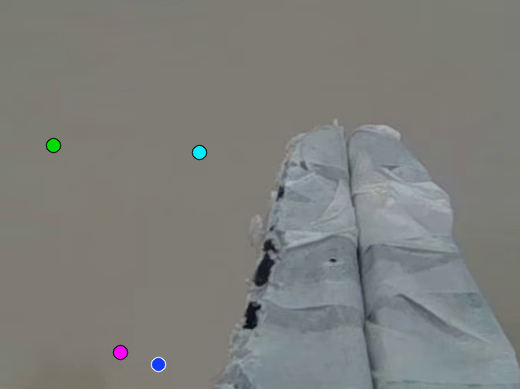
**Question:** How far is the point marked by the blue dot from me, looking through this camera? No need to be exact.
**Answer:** 233 millimetres

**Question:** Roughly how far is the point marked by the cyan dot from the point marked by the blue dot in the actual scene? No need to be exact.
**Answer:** 79 millimetres

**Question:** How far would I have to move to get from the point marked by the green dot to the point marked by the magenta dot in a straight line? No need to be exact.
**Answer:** 86 millimetres

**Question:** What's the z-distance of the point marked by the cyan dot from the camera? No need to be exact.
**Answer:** 272 millimetres

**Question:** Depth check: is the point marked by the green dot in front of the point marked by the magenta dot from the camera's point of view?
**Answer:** no

